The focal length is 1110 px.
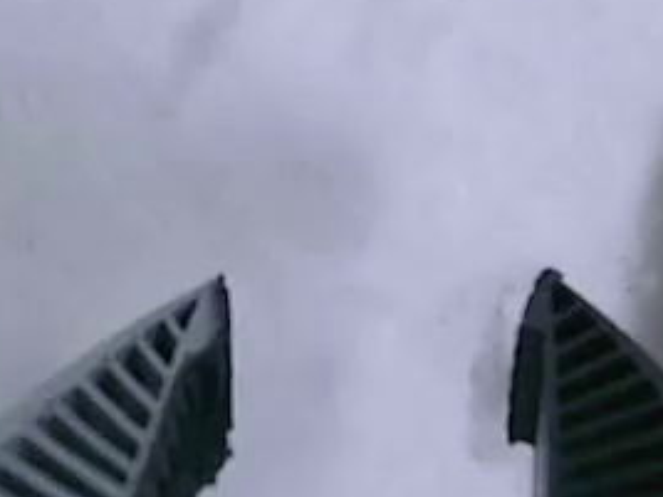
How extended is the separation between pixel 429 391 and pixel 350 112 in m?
0.038

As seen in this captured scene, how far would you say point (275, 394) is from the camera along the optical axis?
0.487ft

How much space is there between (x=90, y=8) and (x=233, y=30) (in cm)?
1.9

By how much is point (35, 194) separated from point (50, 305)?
0.015 meters

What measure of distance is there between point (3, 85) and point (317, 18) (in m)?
0.042

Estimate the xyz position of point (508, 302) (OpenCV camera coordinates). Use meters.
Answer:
(0.023, 0.007, 0.149)

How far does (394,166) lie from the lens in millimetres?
146

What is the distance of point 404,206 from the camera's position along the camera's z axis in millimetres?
147

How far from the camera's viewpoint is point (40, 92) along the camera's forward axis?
5.64 inches

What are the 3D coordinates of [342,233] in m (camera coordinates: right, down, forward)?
(0.001, -0.002, 0.147)

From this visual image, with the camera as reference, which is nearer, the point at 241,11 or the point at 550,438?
the point at 550,438

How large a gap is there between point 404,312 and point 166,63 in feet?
0.148

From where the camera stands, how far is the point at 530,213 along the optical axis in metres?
0.148

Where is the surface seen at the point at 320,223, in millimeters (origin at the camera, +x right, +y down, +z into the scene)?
(-1, -3, 147)

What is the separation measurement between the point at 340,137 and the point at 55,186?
38 millimetres

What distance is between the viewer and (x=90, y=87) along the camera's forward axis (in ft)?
0.471

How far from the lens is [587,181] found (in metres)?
0.148

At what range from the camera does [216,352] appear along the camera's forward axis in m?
0.116

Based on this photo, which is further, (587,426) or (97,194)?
(97,194)

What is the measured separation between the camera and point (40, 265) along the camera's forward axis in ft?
0.477

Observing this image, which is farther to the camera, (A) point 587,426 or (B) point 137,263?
(B) point 137,263
